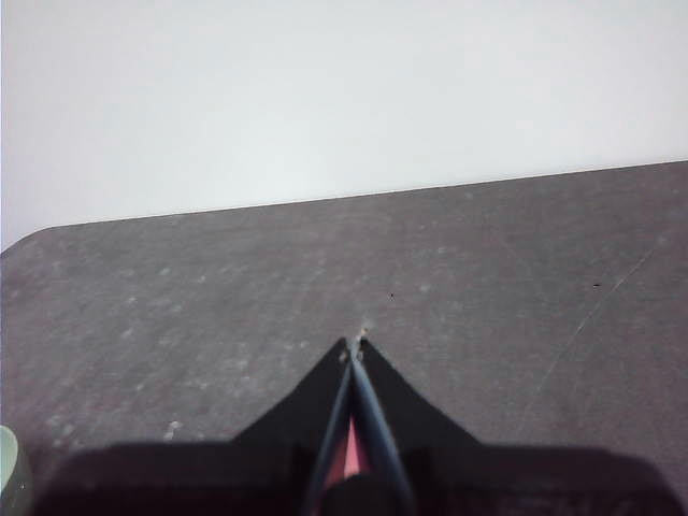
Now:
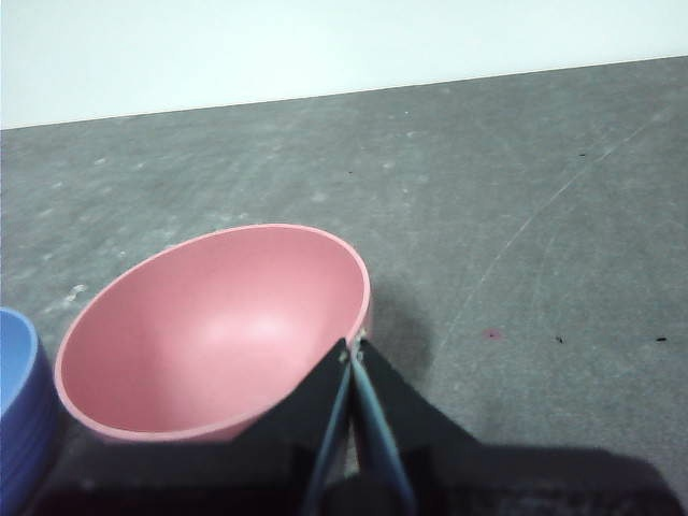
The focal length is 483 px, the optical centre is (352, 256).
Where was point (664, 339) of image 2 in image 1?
hidden
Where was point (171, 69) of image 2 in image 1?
[219, 176]
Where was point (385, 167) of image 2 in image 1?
[422, 290]
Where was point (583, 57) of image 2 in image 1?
[592, 161]
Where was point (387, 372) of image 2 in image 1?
on the gripper
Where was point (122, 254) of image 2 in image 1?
[204, 386]
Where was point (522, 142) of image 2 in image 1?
[542, 266]
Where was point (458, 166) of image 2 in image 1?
[487, 292]
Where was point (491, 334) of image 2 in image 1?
hidden
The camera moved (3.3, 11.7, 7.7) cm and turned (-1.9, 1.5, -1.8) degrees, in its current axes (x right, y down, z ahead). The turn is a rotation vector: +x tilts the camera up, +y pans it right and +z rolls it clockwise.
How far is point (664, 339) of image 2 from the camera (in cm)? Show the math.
Match in image 1: hidden, so can't triangulate
Depth ~ 26.7 cm
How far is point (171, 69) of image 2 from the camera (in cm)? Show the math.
Match in image 1: (219, 176)
Lens distortion: small
Without the rotation = (219, 176) rotated by (1.9, -1.5, 1.8) degrees = (207, 154)
Disparity in y = 154 - 69 = 85 px
Pixels from centre = 154 - 256 = -102 px
Depth = (focal length * move down - pixels from centre * move ahead) / disparity = (483 * 11.7 - (-102) * 7.7) / 85 = (5651.1 - (-785.4)) / 85 = 6436.5 / 85 = 75.7 cm
